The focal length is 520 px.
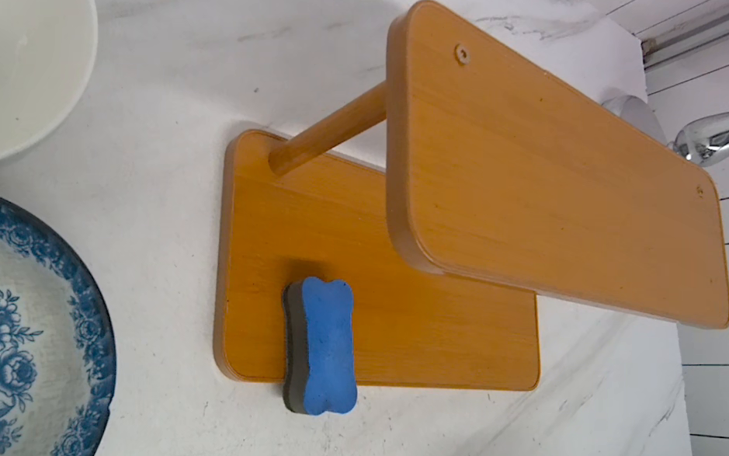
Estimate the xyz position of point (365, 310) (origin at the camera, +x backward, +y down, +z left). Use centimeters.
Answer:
(-34.2, 5.1, 0.1)

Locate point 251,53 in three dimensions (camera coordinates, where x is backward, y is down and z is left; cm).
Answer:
(-32.6, -10.2, 7.2)

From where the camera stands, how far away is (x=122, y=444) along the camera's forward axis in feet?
0.752

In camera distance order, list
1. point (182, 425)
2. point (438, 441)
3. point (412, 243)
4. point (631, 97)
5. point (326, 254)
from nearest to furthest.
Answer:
1. point (412, 243)
2. point (182, 425)
3. point (326, 254)
4. point (438, 441)
5. point (631, 97)

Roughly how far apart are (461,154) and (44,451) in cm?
19.0

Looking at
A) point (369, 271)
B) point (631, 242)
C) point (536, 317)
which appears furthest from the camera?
point (536, 317)

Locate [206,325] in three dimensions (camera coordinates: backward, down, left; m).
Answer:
(-0.271, 0.050, 0.086)

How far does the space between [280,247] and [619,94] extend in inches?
21.63

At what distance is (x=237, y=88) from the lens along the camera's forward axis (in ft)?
1.027

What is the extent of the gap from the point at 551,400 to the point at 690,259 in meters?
0.205

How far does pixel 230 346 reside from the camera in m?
0.269

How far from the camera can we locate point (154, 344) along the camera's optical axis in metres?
0.249

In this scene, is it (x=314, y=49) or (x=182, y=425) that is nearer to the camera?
(x=182, y=425)

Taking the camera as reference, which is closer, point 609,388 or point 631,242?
point 631,242

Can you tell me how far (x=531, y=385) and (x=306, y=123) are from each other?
283mm

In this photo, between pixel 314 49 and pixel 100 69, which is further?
pixel 314 49

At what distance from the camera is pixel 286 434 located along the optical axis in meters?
0.294

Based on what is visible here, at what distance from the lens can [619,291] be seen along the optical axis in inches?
10.76

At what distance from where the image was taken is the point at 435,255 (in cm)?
18.8

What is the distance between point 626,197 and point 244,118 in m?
0.209

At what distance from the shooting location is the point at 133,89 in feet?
0.872

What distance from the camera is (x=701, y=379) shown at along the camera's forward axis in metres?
0.730

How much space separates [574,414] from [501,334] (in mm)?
136
